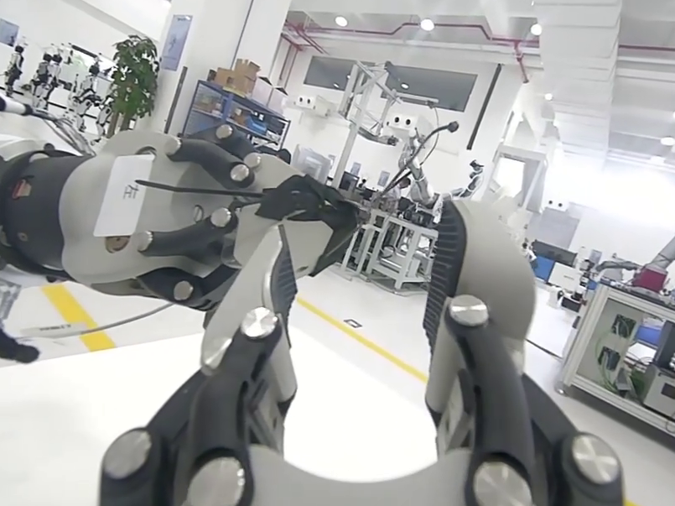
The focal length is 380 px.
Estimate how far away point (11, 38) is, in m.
5.743
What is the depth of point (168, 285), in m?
0.153
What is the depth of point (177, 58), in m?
4.593
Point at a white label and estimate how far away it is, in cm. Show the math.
Location: (119, 213)
Edge pixels: (113, 236), (134, 155)
Apparent span = √((134 − 113)² + (236 − 155)²) = 84 px
True span ≈ 3.7 cm
Depth = focal length × true span ÷ apparent span = 380 × 3.7 ÷ 84 = 16.7 cm
